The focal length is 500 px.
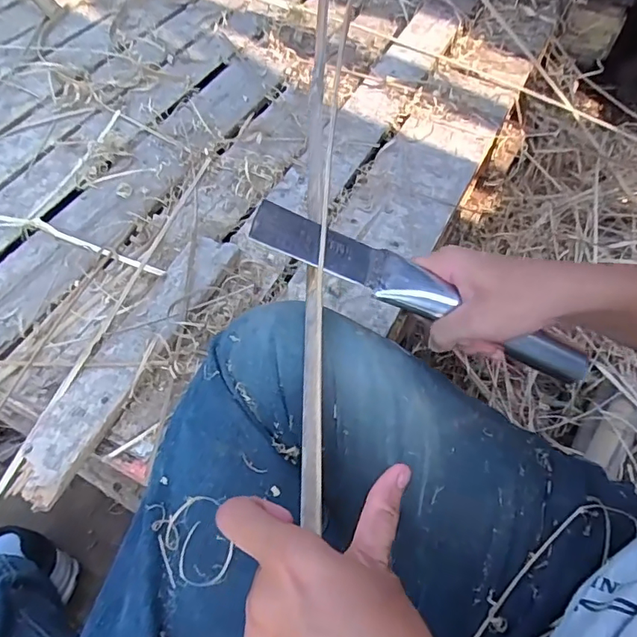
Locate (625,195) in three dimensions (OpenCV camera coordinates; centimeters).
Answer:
(52.8, -21.2, 85.8)

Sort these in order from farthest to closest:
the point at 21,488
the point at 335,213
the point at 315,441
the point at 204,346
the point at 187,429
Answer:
the point at 335,213 → the point at 204,346 → the point at 21,488 → the point at 187,429 → the point at 315,441

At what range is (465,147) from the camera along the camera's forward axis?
669 millimetres

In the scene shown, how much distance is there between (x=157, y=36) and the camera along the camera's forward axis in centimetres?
82.3

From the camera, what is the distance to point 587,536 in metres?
0.369

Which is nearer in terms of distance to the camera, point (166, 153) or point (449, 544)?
point (449, 544)

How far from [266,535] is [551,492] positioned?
25.1 cm

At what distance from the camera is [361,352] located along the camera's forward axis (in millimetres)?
349

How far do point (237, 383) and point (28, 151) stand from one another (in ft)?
1.738

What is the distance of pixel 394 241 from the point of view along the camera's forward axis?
1.881 feet

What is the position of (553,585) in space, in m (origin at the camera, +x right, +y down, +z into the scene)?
(0.162, 0.184, 0.345)

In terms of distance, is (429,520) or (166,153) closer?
(429,520)

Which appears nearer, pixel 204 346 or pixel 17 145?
pixel 204 346

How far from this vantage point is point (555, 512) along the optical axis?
363mm

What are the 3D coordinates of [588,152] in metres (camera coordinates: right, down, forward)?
(0.512, -0.314, 0.944)

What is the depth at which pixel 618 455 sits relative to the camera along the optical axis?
1.959 feet

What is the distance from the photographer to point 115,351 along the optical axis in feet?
1.550

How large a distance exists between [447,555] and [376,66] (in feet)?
2.269

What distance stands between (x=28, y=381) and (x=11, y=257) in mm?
168

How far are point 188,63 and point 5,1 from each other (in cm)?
42.5

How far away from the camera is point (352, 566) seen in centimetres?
22.6

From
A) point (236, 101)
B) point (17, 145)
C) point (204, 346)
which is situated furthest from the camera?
point (236, 101)

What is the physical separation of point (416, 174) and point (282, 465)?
44.9cm
